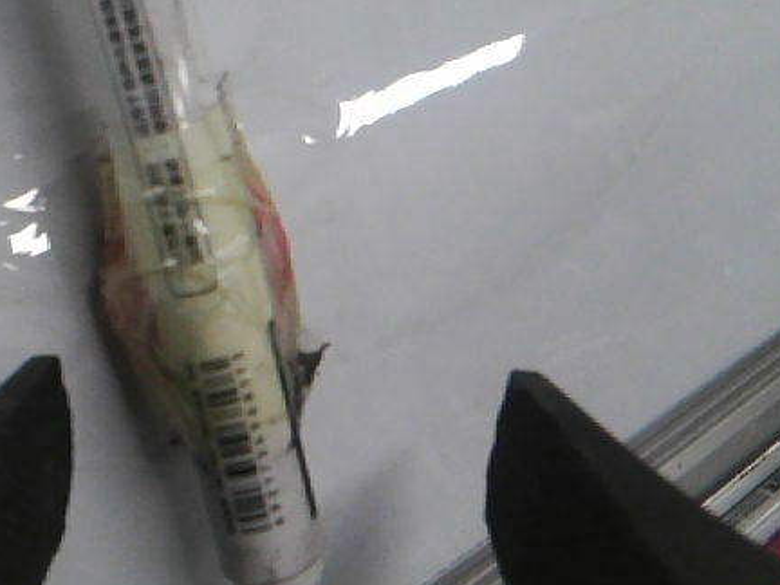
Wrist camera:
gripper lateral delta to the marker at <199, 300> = Left 0.4 in
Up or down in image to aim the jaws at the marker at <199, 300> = Up
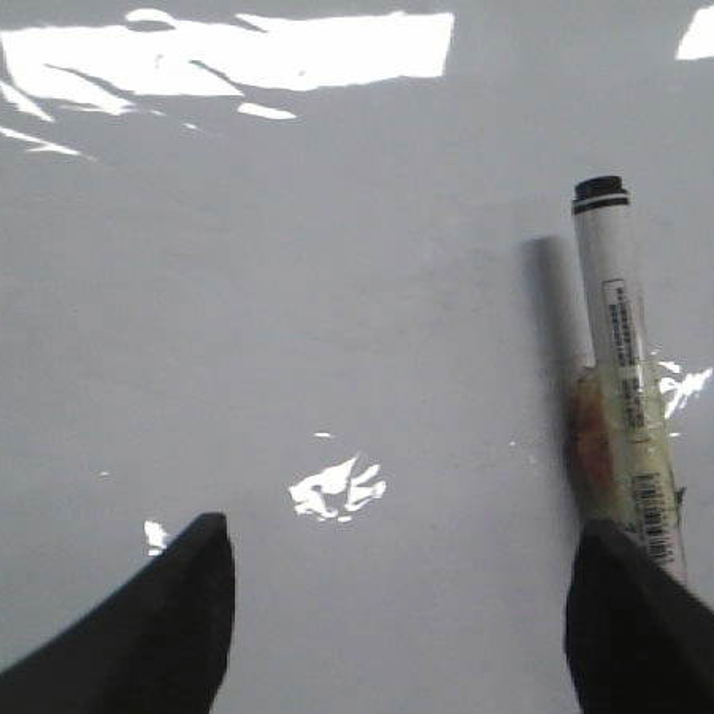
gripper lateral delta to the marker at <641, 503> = Right 2.5 in
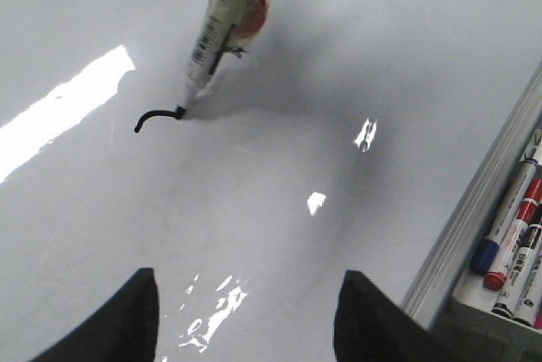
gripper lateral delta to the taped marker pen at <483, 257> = Right 8.7 in
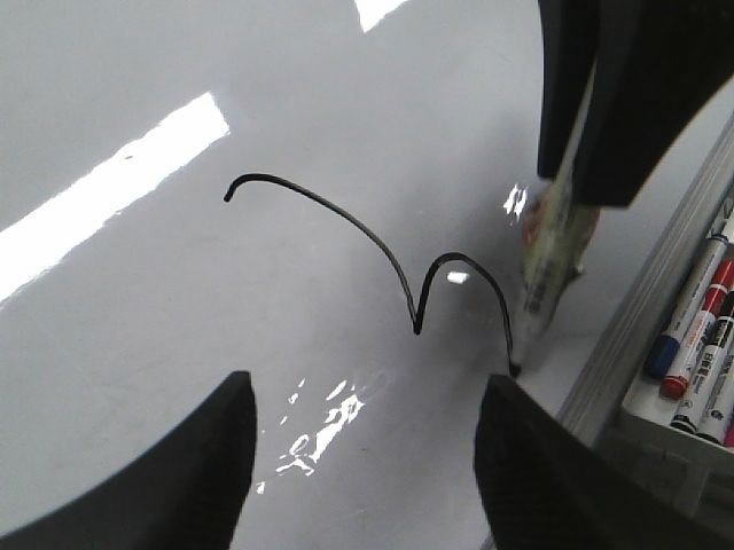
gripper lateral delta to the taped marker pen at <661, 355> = Right 8.7 in
